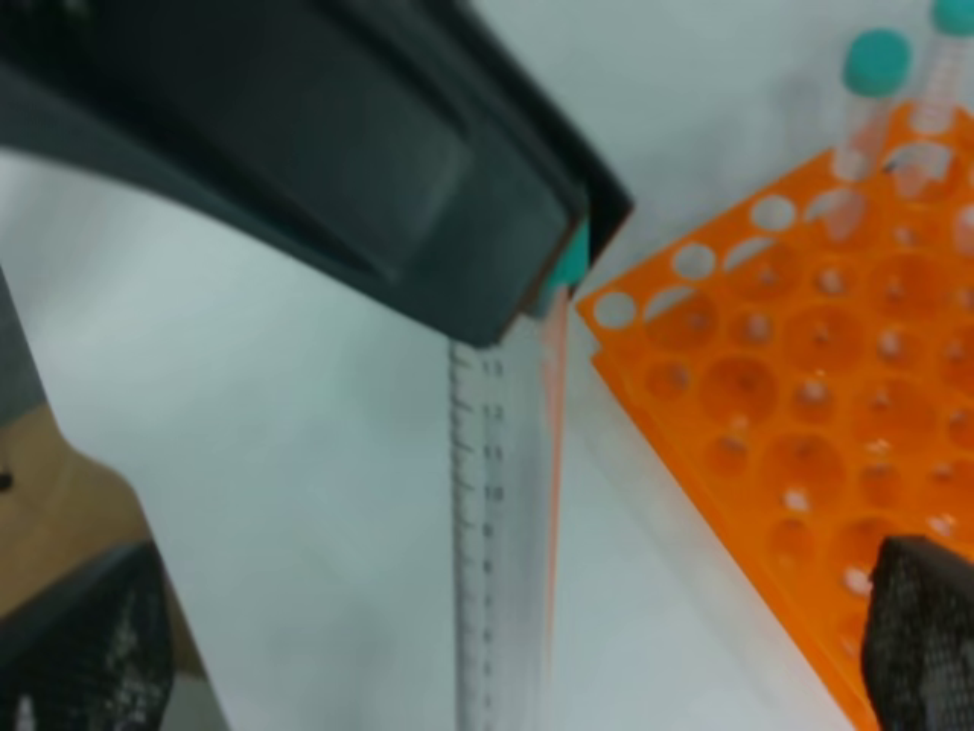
lateral and vertical end effector move to the test tube at column 877, row 61 (m; positive means right and up): [+0.129, +0.051]
